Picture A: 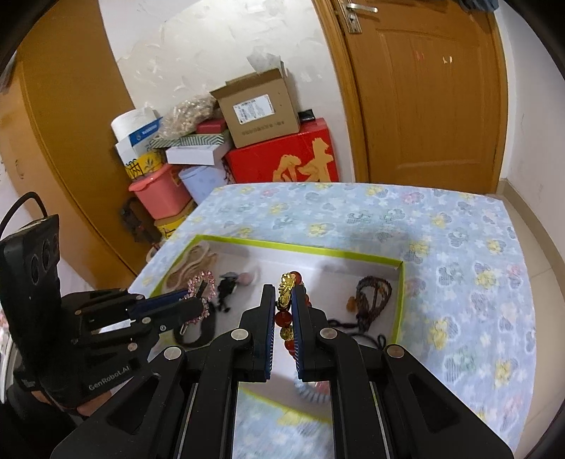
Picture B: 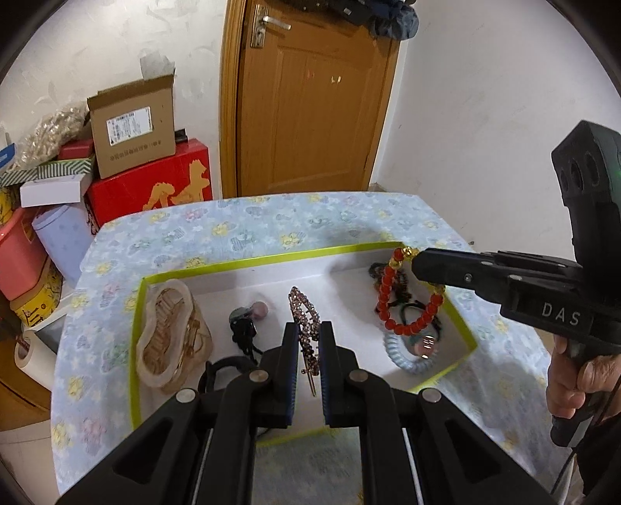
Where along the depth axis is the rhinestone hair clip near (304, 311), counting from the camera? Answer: 155mm.
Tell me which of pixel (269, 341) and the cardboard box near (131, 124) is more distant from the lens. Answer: The cardboard box near (131, 124).
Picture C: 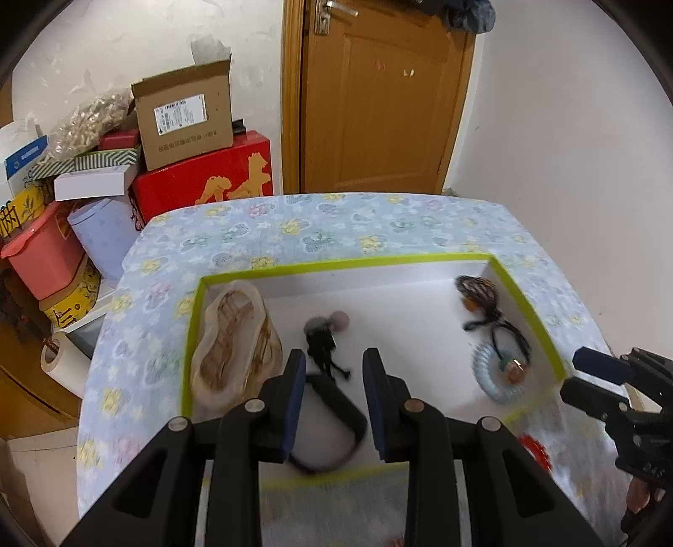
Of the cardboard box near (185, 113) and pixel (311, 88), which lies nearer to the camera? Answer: The cardboard box near (185, 113).
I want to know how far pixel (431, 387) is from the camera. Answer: 169mm.
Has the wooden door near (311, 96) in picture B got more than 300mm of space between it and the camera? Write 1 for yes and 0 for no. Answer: 1
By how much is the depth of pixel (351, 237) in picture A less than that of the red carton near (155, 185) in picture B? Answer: 307mm.
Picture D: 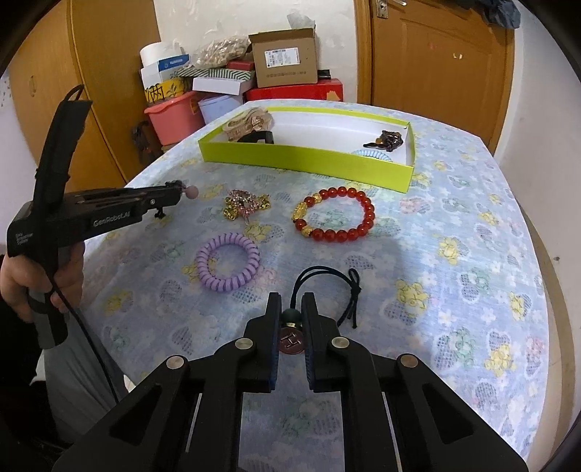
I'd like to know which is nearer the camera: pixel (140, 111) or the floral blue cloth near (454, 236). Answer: The floral blue cloth near (454, 236).
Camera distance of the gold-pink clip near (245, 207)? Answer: 210mm.
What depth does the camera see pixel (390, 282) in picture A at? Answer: 193mm.
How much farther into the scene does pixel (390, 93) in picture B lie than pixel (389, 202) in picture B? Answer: 603mm.
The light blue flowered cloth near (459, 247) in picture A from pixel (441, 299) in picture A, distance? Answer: 79mm.
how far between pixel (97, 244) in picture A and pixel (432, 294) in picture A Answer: 976mm.
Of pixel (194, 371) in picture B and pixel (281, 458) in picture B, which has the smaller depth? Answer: Pixel (281, 458) in picture B.
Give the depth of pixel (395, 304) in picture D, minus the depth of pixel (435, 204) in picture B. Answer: -1043mm.
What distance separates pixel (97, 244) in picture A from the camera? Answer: 620mm.
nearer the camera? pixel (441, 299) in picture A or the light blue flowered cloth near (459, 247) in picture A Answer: Pixel (441, 299) in picture A.
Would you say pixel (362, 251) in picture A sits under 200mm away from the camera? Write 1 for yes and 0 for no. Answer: 0
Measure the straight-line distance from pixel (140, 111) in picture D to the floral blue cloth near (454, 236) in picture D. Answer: 1108mm.
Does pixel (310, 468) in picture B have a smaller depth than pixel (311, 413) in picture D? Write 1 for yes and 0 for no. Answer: 0
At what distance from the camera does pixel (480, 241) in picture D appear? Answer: 157mm.
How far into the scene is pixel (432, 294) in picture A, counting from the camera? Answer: 174mm.
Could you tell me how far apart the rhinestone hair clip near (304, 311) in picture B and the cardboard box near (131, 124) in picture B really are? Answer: 668mm.
